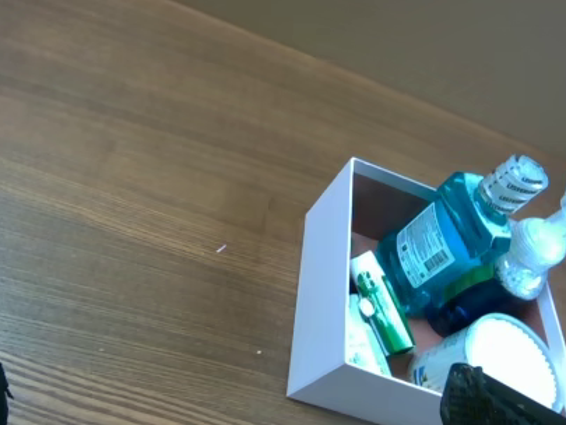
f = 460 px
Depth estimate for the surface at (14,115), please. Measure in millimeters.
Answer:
The depth is 403 mm.
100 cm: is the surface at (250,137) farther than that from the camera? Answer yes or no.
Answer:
no
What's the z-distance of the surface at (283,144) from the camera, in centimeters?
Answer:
The depth is 52.8 cm.
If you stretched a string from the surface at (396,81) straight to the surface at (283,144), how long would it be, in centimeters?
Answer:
25.3 cm or so.
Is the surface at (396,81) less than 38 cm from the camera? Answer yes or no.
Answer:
no
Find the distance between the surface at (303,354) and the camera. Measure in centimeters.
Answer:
I'd estimate 35.3 cm.
